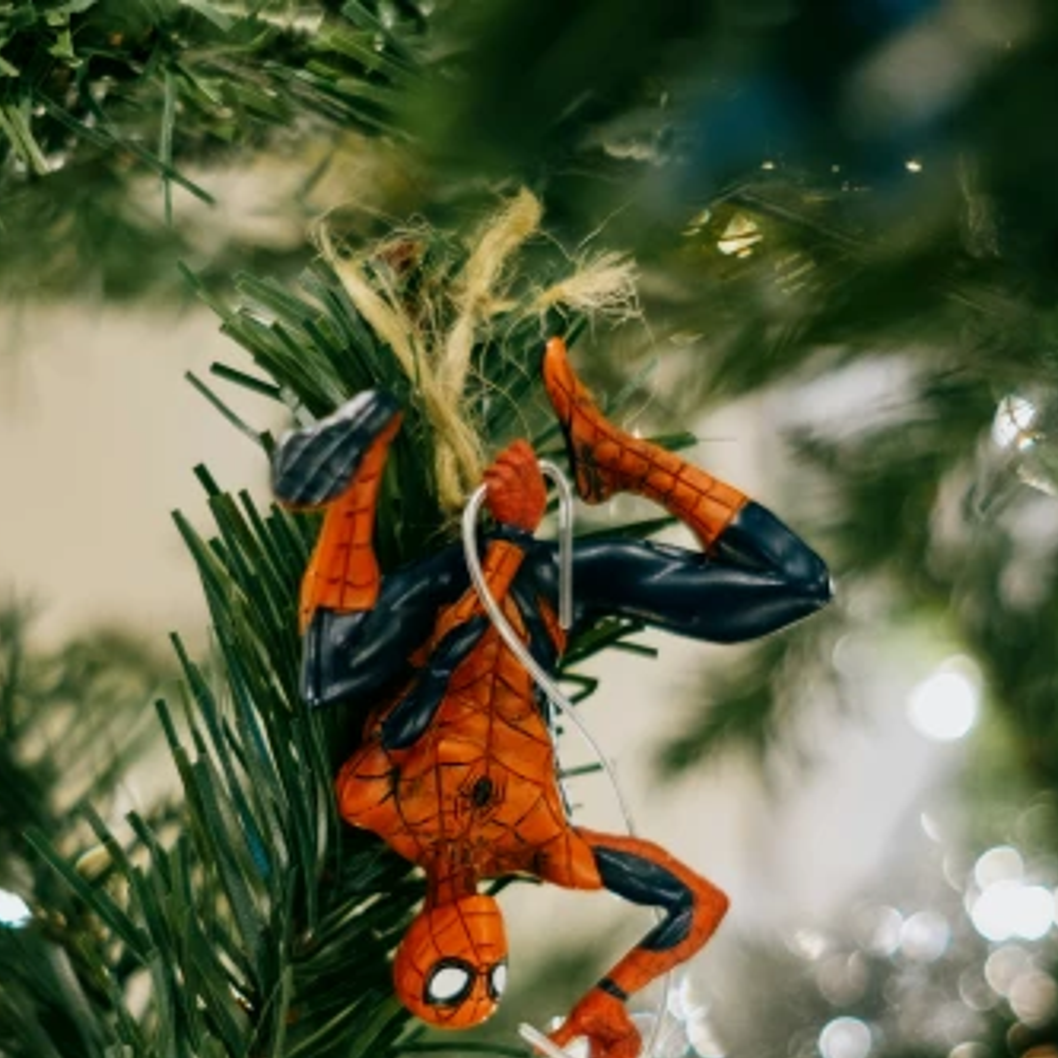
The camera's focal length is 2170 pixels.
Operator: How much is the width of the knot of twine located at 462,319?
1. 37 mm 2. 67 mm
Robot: 1.
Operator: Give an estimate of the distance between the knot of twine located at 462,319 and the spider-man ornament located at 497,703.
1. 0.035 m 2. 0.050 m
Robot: 2.
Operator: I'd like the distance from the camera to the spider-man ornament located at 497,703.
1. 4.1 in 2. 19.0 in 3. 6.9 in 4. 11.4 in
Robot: 4.
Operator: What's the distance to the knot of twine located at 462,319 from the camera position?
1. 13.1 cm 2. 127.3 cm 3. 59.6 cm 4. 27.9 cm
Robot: 4.
